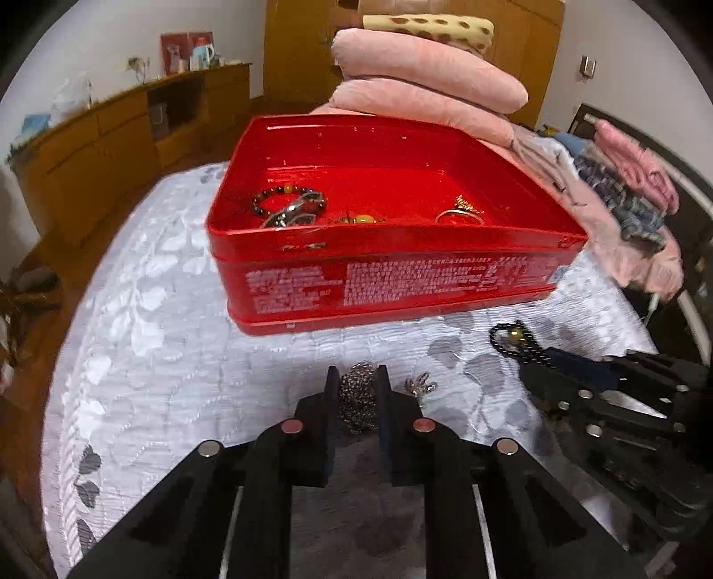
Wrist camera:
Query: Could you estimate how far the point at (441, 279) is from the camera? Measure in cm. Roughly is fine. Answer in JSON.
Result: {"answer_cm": 14}
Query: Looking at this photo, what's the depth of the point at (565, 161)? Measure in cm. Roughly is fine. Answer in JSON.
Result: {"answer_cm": 73}
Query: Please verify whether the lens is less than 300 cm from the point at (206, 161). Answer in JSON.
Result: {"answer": true}
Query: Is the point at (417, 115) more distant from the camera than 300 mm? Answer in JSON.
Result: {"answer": true}
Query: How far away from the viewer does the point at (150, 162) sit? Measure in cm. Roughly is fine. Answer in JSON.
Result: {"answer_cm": 112}
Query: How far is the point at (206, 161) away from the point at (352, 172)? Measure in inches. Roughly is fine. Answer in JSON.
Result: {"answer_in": 64}
